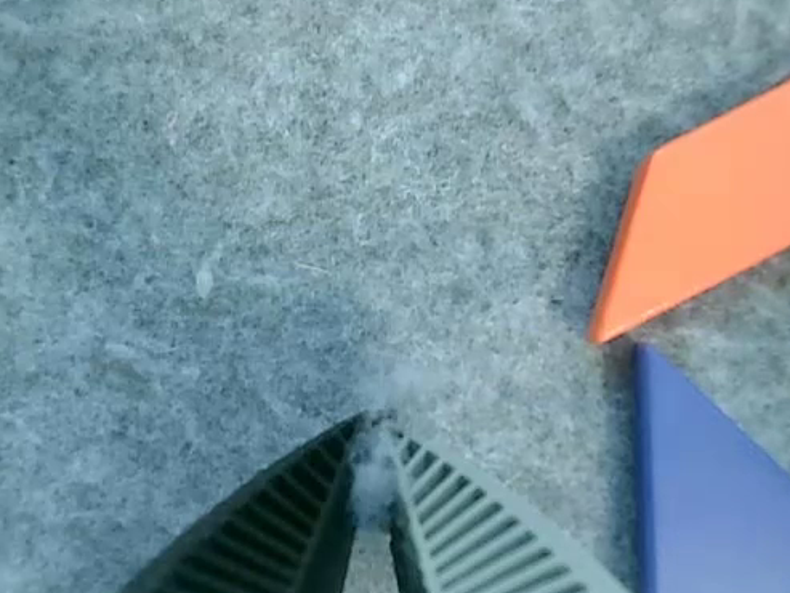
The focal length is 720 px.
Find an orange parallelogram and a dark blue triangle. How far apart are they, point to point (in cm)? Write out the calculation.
Orange parallelogram: pixel (749, 180), depth: about 12.1 cm
Dark blue triangle: pixel (736, 539), depth: about 11.7 cm
Difference in the image plane: about 5.9 cm
Depth difference = 12.1 - 11.7 = 0.4 cm
Straight-line distance = sqrt(difference in the image plane^2 + depth difference^2) = sqrt(5.9^2 + 0.4^2) = 5.9 cm
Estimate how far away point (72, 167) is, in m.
0.140
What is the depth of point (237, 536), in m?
0.098
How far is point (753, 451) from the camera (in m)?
0.119
